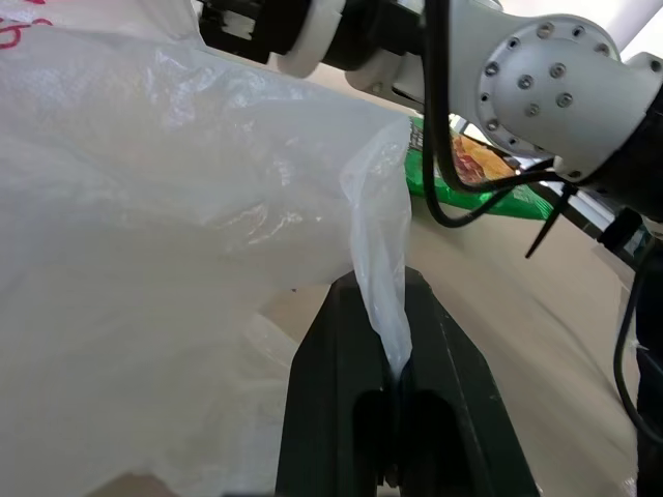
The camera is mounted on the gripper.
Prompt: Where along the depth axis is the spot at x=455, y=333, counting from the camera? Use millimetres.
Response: 67

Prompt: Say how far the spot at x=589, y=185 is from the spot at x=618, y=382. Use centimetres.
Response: 15.4

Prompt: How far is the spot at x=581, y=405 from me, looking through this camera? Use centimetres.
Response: 22.9

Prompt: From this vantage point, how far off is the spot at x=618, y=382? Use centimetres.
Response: 26.4

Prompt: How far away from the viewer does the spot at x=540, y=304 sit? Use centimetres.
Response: 29.3

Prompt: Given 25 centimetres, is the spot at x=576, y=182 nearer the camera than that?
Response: yep

